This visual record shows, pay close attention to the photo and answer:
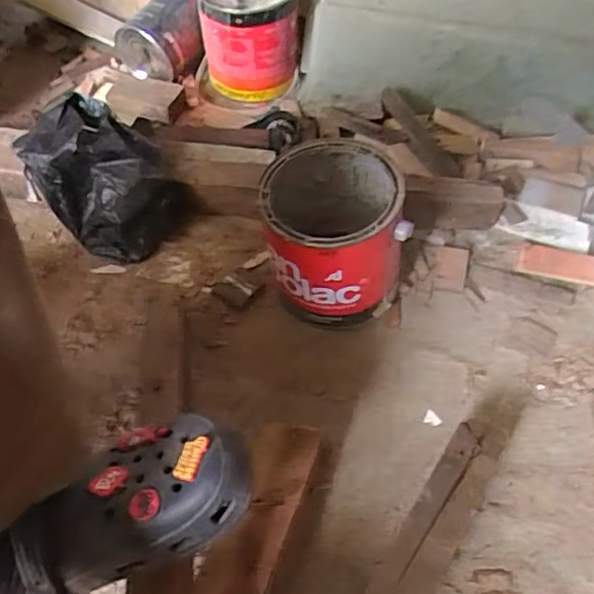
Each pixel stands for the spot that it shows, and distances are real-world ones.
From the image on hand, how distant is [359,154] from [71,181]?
0.345 metres

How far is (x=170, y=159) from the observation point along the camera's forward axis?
0.748 m

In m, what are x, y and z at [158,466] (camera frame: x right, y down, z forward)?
(-0.100, 0.122, 0.425)

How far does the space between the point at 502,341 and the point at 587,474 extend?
0.170 meters

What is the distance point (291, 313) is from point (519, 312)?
28.1 centimetres

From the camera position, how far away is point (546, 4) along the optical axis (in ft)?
2.835

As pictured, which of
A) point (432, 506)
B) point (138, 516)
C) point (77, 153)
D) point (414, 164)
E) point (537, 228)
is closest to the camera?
point (138, 516)

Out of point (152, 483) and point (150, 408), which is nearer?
point (152, 483)

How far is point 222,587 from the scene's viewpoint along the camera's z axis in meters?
0.479

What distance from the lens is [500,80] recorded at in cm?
87.9

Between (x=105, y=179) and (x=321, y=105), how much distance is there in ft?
1.267

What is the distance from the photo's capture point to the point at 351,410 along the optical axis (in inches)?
25.37

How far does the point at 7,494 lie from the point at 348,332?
0.422 meters

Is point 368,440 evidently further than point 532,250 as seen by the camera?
No

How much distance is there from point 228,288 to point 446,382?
0.929ft

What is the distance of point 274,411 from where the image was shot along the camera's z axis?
650 mm

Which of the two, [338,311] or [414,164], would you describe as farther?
[414,164]

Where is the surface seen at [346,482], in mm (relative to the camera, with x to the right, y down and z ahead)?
(50, 188, 596)

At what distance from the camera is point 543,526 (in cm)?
57.3

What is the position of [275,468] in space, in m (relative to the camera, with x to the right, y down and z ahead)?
(-0.020, 0.160, 0.553)

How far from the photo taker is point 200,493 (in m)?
0.402

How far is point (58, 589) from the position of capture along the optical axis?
40.0 cm

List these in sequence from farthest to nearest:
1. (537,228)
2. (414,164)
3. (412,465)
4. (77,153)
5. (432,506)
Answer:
(414,164)
(537,228)
(77,153)
(412,465)
(432,506)
